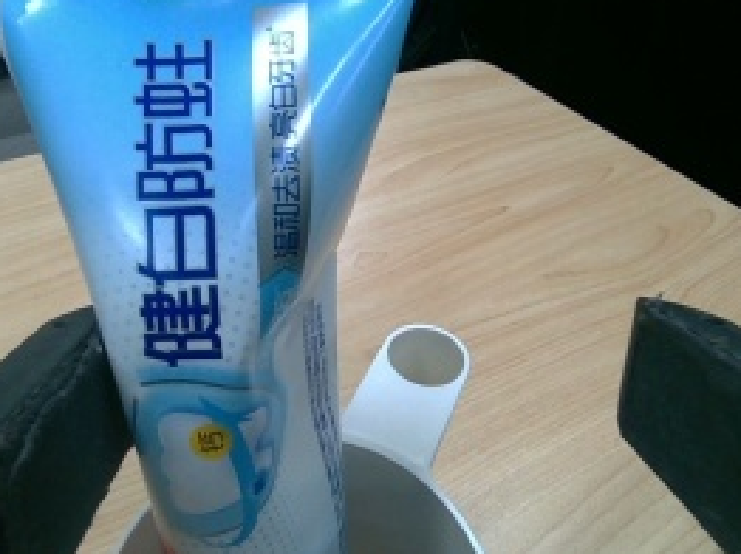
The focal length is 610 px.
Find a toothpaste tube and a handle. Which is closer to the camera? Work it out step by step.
Toothpaste tube: pixel (202, 69), depth: about 6.5 cm
Handle: pixel (408, 394), depth: about 14.3 cm
Depths: 6.5 < 14.3
Closer: toothpaste tube
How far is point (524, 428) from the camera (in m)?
0.26
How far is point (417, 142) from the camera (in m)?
0.42
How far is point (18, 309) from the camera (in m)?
0.29
